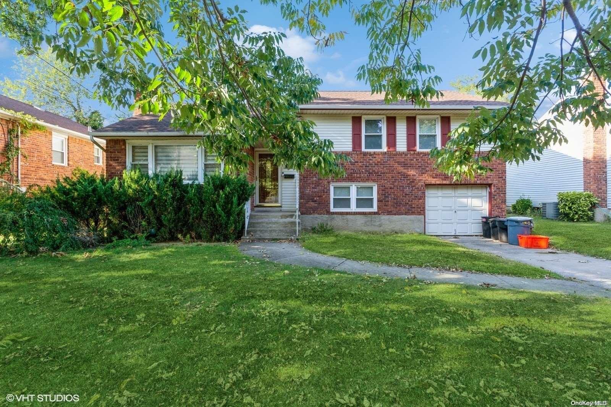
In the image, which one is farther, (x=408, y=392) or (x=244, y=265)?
(x=244, y=265)

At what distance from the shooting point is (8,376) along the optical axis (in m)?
2.07

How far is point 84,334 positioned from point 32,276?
10.1ft

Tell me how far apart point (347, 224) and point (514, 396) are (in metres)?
8.96

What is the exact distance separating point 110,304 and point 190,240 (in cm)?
503

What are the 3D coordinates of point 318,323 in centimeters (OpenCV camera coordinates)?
(14, 127, 297)

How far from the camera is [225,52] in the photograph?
3846 mm

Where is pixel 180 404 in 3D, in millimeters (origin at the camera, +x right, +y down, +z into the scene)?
(-818, 1309, 1834)

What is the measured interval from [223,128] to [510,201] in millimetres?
23396

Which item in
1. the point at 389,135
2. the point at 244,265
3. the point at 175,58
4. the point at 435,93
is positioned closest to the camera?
the point at 175,58

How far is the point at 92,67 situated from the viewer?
3.53m

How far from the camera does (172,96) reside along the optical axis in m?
2.63

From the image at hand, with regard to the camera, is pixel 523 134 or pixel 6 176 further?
pixel 6 176

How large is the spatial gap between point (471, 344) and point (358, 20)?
473 centimetres

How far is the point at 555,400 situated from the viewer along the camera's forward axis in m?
1.86

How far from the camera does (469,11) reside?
9.05ft

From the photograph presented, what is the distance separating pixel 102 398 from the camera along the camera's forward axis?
73.4 inches

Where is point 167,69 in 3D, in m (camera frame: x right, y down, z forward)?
(-1.23, -1.19, 2.49)

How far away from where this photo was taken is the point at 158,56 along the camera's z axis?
2.56m

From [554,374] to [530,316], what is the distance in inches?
46.2

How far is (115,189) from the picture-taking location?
791cm

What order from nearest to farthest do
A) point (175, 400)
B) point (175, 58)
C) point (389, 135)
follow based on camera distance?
point (175, 400), point (175, 58), point (389, 135)

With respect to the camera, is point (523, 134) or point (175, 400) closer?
point (175, 400)
